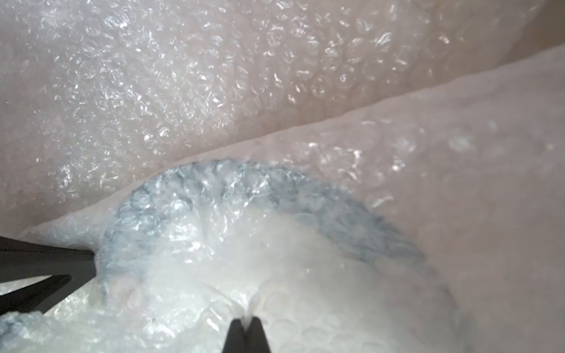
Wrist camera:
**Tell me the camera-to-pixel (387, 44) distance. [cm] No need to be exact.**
15 centimetres

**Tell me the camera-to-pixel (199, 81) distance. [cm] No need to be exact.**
16 centimetres

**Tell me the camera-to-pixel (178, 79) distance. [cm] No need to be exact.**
16 centimetres

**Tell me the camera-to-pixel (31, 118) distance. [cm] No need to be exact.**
17 centimetres

